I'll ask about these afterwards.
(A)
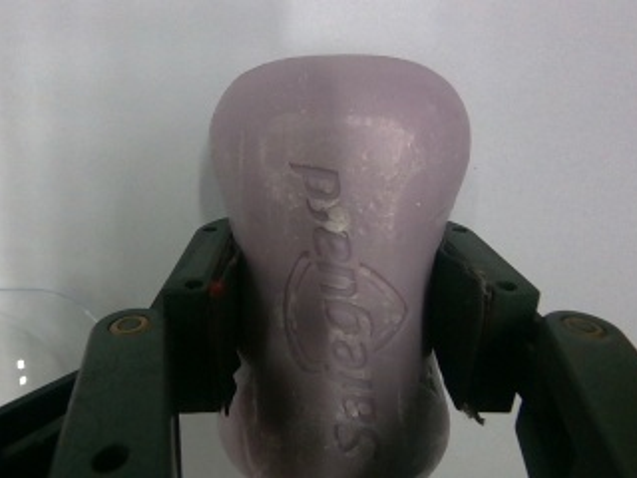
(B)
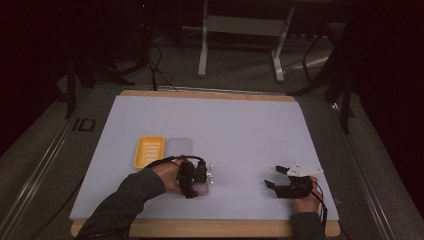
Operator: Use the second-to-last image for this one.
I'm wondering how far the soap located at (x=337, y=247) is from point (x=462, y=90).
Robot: approx 65 mm
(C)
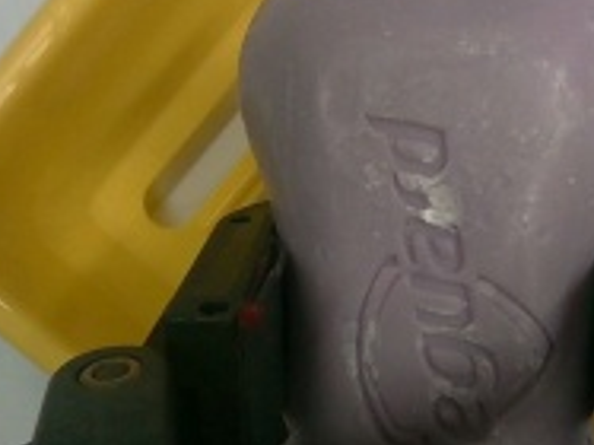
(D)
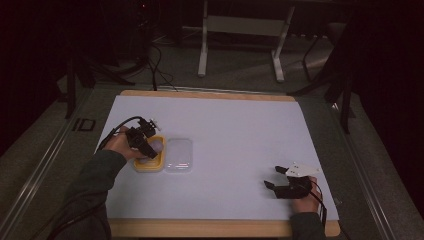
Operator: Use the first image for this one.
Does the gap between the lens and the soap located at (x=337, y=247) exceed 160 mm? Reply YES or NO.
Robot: NO
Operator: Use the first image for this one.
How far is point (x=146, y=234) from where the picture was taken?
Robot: About 112 mm.
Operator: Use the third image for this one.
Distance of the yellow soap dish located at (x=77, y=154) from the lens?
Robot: I'd say 132 mm.
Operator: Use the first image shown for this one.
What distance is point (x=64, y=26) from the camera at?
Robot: Somewhere near 104 mm.
